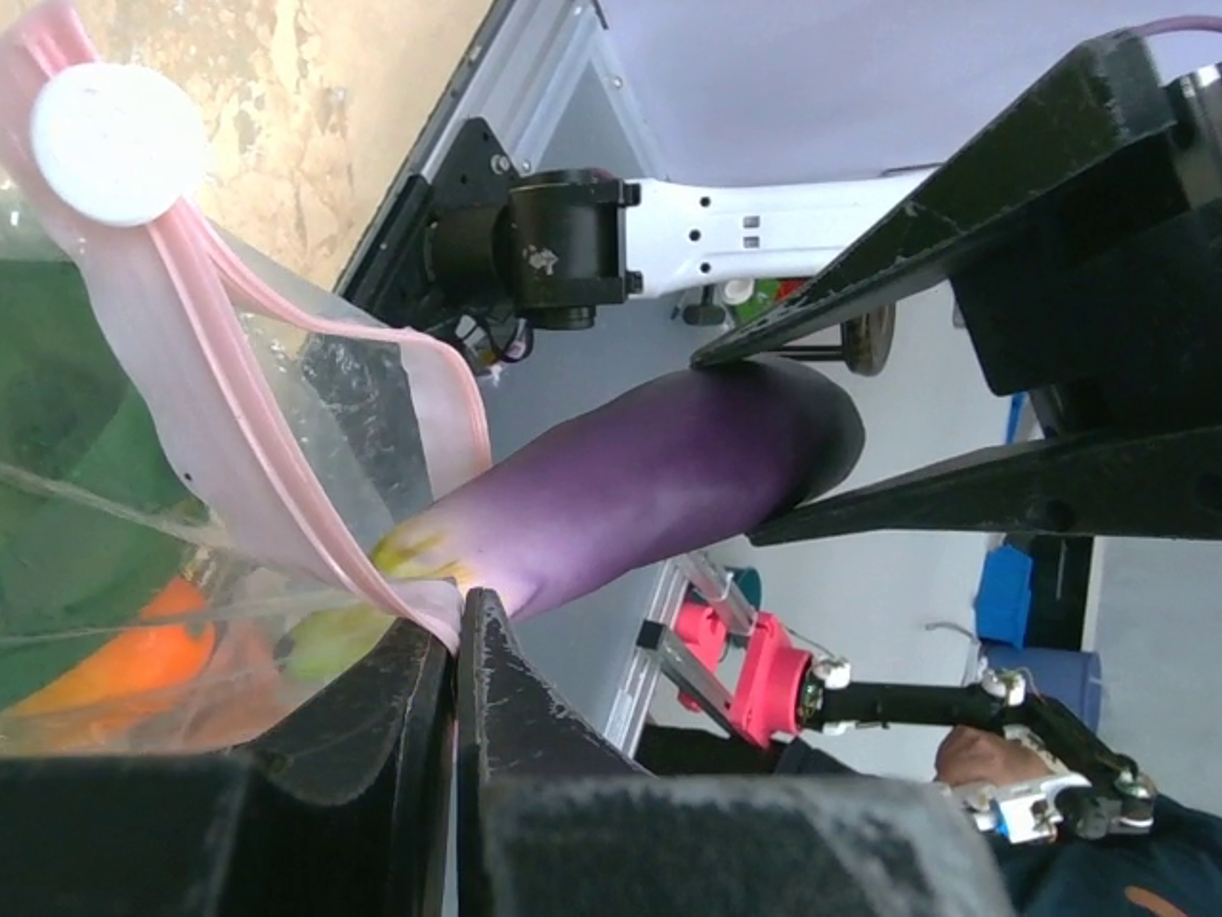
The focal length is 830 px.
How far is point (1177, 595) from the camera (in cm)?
221.5
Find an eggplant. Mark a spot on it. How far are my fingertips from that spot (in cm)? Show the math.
Where the fingertips would meet: at (462, 599), depth ≈ 14.8 cm
Eggplant: at (638, 488), depth ≈ 19.6 cm
Forward = object depth - fingertip depth = 19.6 - 14.8 = 4.8 cm
Right of the fingertips ≈ 3.9 cm
Down from the fingertips ≈ -1.8 cm
Distance = sqrt(forward^2 + right^2 + down^2) = sqrt(4.8^2 + 3.9^2 + (-1.8)^2) = 6.4 cm
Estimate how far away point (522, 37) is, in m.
0.609
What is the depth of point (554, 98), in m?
0.649
